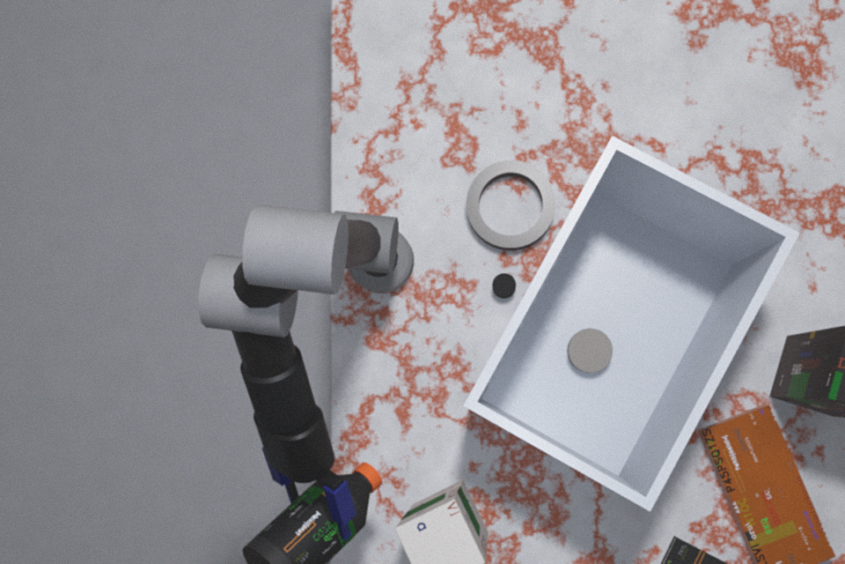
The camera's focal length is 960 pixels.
In the real scene, the cylinder located at <590, 351> and the spot at pixel <554, 397> are separated by 7.0 centimetres, point to point.
Of the cylinder located at <590, 351> and the box located at <444, 529>, the one farther from the camera is the cylinder.
Looking through the camera, the spot at pixel <291, 18> is about 189.0 centimetres away.
From the viewpoint of this photo, the spot at pixel <606, 400> is 112.8 centimetres away.
The distance between the camera and the cap located at <503, 285> comes out to 113.3 centimetres.
